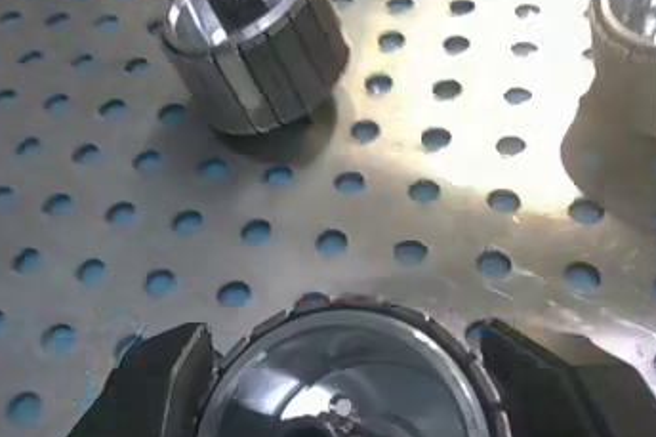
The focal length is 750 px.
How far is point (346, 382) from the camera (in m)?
0.090
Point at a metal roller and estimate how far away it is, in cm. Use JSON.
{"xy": [254, 42], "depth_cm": 14.1}
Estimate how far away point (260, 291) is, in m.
0.140
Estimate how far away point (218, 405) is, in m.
0.092
